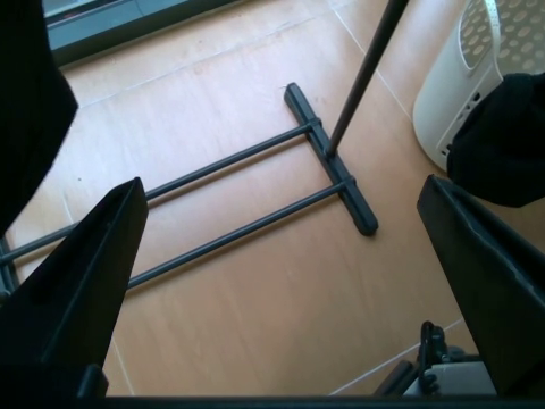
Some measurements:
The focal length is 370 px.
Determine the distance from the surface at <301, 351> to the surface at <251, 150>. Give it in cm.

44.6 centimeters

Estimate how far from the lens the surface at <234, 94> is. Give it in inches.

36.1 inches

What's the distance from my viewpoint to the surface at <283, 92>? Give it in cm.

92.7 centimeters

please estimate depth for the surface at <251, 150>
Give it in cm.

85.6 centimeters

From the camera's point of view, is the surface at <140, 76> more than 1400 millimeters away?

no

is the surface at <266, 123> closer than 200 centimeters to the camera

yes

